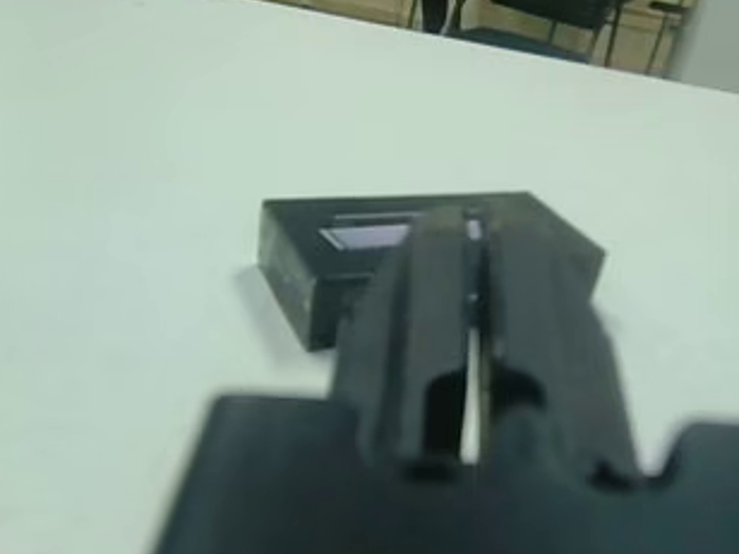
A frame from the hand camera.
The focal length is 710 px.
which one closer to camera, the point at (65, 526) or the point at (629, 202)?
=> the point at (65, 526)
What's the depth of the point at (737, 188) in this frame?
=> 41 cm
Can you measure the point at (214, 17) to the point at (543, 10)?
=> 200 cm
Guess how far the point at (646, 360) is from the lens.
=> 23 cm
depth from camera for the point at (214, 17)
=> 56 cm
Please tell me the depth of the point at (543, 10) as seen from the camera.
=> 230 cm
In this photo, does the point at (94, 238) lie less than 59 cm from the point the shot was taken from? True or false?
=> true
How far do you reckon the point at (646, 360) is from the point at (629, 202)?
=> 15 cm
